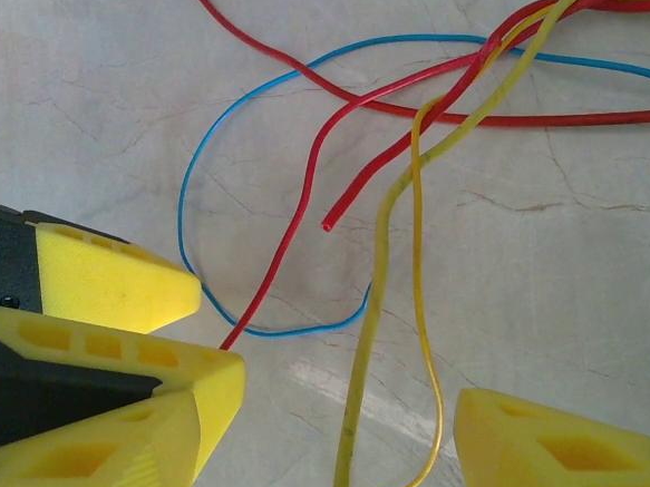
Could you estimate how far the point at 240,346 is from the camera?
7.62 inches

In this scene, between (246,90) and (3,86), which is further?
(3,86)

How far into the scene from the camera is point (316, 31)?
0.574 ft

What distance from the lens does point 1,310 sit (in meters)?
0.092

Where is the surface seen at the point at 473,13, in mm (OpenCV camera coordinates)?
(49, -76, 145)

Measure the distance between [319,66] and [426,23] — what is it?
0.044 m

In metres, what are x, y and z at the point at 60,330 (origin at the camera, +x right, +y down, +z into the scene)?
(-0.057, 0.019, 0.093)

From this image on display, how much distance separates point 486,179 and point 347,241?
5.4 cm

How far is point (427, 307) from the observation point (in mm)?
152

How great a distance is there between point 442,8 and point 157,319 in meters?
0.156

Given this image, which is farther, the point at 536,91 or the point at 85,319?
the point at 85,319

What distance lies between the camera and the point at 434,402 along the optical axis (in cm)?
15.0

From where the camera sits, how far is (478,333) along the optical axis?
0.143m

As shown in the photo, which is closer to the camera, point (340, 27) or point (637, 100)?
point (637, 100)

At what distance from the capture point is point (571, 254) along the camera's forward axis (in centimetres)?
13.0

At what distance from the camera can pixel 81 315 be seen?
16.0 cm

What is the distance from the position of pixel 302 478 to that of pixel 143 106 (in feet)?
0.642
